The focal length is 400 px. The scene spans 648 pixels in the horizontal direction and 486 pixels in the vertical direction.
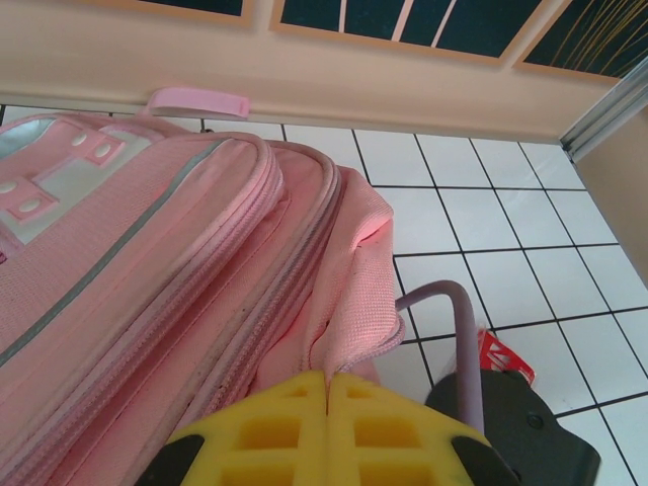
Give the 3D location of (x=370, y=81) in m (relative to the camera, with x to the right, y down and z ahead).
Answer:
(0.064, -0.219, 0.533)

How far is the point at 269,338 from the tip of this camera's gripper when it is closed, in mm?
42

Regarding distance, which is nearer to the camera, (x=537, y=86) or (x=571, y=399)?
(x=571, y=399)

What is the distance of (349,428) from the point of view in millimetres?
67

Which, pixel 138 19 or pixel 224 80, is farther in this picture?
pixel 224 80

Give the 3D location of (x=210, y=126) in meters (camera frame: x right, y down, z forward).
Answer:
(-0.135, -0.144, 0.483)

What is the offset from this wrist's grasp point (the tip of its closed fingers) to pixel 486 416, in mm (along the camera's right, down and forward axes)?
(69, 39, 76)

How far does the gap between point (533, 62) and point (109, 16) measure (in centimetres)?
53.8

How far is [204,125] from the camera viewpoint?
0.481 metres

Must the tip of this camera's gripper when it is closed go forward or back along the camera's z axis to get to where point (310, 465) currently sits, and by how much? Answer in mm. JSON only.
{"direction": "back", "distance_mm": 36}

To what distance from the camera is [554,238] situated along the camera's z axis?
563mm

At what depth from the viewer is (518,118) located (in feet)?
2.179

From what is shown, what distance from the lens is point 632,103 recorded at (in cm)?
64.1

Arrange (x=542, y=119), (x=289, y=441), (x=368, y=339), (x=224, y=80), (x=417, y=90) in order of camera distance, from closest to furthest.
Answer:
(x=289, y=441) < (x=368, y=339) < (x=224, y=80) < (x=417, y=90) < (x=542, y=119)

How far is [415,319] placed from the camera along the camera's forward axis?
0.431m

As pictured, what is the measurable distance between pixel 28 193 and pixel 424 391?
1.321 ft

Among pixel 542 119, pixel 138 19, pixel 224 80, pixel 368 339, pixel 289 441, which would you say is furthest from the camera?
pixel 542 119

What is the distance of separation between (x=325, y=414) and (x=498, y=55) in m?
0.599

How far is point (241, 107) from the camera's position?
0.509 m

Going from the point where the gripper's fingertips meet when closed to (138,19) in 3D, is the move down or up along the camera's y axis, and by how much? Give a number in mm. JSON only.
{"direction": "up", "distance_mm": 263}

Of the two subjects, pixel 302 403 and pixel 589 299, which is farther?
pixel 589 299

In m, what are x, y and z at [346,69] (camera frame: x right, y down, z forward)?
(0.031, -0.224, 0.508)

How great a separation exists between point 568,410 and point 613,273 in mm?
242

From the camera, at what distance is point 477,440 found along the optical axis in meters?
0.063

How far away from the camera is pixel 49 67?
0.419 metres

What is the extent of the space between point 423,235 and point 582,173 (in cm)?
44.3

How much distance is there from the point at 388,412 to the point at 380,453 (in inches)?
0.48
